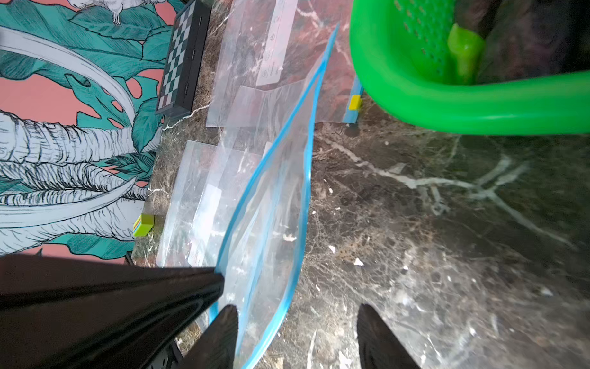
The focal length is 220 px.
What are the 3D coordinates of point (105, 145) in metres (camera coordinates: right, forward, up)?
(-0.499, 0.570, 0.095)

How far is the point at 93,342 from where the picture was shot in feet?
0.214

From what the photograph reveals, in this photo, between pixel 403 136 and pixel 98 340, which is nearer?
pixel 98 340

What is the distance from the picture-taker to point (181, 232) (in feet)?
1.388

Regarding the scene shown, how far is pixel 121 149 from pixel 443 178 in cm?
73.4

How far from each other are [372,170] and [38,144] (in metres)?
0.714

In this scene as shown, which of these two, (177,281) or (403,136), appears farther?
(403,136)

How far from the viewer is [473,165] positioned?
15.2 cm

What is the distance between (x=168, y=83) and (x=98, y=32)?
210 mm

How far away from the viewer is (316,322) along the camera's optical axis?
0.205 meters

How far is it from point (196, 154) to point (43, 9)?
439mm

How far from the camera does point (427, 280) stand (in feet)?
0.511

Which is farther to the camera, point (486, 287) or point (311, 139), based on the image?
point (311, 139)

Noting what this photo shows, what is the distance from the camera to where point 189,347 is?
1.121 ft

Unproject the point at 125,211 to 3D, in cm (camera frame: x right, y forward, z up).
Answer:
(-49.2, 62.3, -7.2)

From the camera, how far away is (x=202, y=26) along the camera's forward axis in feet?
1.643

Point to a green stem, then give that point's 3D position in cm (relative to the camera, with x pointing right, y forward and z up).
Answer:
(464, 49), at (11.2, 14.5, 8.3)

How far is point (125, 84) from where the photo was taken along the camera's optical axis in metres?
0.579
